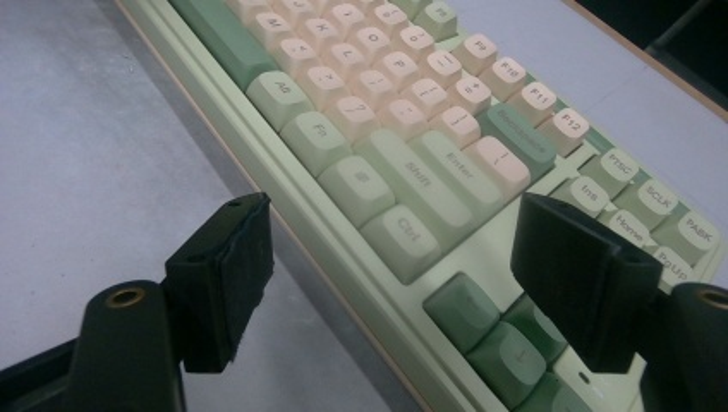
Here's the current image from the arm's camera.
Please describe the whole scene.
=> A keyboard with pale pink and various green keycaps lies at an angle on a light greyish surface. Two black gripper fingers extend into view from the lower left and lower right. A dark area is visible in the upper right corner, beyond the edge of the surface.
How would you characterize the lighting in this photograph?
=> Rather dim and muted.
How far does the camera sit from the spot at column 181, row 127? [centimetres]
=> 15.0 cm
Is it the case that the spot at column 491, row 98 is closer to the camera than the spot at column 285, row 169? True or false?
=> false
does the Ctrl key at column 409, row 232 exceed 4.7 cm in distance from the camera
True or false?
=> true
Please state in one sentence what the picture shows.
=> The picture shows a pink and green keyboard on a pale surface, viewed between the two black fingers of a gripper.
